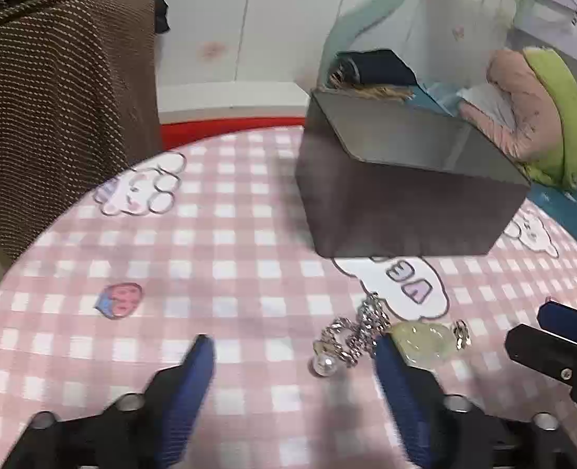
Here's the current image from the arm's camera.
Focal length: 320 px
Is the surface at [212, 85] further away from the camera than the surface at [409, 202]? Reply YES or NO. YES.
What's the depth of the surface at [65, 118] in this frame, in metres? A rough figure will do. 0.45
From where this photo was taken, how far away is the surface at [231, 152], in metres? A rough figure will do. 0.26
What depth does the camera see the surface at [222, 337] at, in metres? A rough figure will do. 0.14
Need depth of the surface at [534, 135] from the camera. Report lengths in metres. A rough figure will do. 0.98
